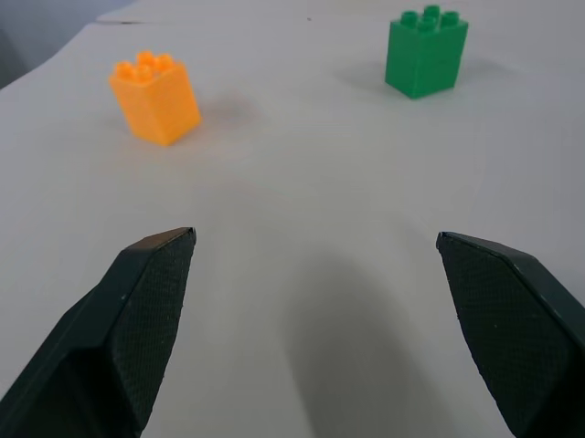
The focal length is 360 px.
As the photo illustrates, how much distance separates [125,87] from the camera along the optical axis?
20.7 cm

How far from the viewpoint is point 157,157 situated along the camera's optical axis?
0.21 m

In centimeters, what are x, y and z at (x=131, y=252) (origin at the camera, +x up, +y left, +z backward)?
(-0.7, 3.3, -7.4)

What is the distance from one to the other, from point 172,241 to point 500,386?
0.08 meters

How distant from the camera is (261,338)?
0.385ft

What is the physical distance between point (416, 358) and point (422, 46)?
0.585 feet

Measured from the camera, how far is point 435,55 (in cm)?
21.3

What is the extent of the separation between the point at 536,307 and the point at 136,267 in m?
0.07

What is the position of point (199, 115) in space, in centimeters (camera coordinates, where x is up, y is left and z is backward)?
(7.1, 6.3, -24.3)

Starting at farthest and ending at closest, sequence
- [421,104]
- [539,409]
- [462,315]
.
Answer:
[421,104] → [462,315] → [539,409]

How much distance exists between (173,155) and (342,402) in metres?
0.16

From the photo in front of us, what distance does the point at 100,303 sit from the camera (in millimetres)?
62

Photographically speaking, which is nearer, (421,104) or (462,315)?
(462,315)

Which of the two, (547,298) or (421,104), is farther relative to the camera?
(421,104)

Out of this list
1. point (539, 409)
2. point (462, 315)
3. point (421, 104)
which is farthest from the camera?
point (421, 104)

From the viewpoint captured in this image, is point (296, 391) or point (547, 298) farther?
point (296, 391)

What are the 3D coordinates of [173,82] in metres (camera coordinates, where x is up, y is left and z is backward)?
(0.082, 0.070, -0.212)

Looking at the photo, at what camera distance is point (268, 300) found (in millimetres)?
127

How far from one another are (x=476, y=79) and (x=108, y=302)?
10.29 inches

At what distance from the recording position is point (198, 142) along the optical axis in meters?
0.22

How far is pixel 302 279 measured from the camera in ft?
0.44

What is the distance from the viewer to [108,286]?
65 millimetres

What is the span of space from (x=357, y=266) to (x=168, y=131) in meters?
0.15
